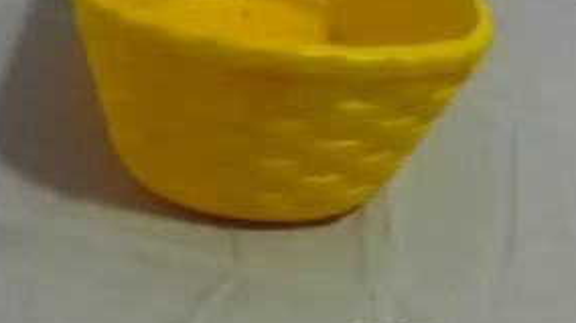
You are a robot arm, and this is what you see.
1. Find the real distance, not the image one, between the surface at (570, 295) and the surface at (45, 175).
28.3 cm
2. I want to know how far the surface at (153, 179) is from the camera.
37.3 cm
3. Would you say the surface at (540, 29) is behind the surface at (570, 295), depth-wise, from the camera's view?
yes
4. Which is at a greater distance from the camera, the surface at (5, 177) or the surface at (151, 106)?
the surface at (5, 177)
